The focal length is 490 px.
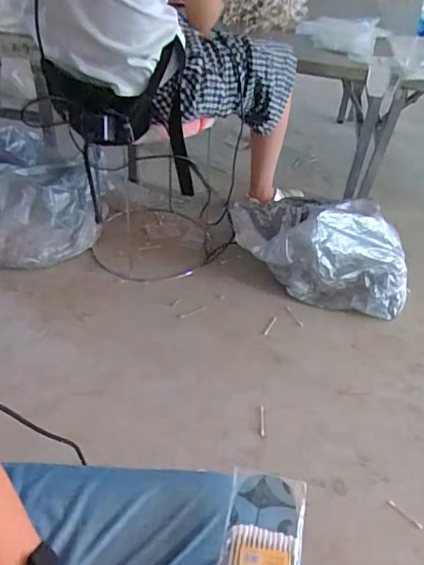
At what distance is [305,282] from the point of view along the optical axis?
4.277 feet

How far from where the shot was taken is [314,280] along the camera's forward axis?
4.240 feet

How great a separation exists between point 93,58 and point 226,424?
0.766 m

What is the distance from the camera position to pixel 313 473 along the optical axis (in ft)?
3.227

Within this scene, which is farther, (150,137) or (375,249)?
(375,249)

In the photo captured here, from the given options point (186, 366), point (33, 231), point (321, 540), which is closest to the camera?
point (321, 540)

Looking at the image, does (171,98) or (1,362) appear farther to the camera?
(1,362)

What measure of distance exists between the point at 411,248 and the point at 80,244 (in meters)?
0.992

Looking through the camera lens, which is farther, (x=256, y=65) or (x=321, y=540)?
(x=256, y=65)

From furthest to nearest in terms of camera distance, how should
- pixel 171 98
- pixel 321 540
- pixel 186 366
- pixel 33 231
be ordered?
pixel 33 231 > pixel 186 366 > pixel 171 98 > pixel 321 540

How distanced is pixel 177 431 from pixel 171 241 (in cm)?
62.8

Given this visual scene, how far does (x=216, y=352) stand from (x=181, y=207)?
2.021 feet

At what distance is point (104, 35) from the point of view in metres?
0.884

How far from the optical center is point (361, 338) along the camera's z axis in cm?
126.6

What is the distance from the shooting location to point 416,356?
122.9 centimetres

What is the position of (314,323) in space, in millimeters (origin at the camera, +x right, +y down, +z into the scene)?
(270, 109, 1285)

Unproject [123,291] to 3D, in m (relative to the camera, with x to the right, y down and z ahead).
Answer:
(-0.237, 0.026, 1.329)

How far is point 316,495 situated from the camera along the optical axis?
0.957 metres

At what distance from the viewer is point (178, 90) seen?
1.004 m

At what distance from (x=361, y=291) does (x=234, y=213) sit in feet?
1.360

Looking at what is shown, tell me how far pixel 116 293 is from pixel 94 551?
954 millimetres

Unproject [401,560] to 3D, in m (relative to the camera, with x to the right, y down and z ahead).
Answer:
(0.345, 0.507, 0.866)

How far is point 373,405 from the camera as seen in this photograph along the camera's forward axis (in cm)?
112.9
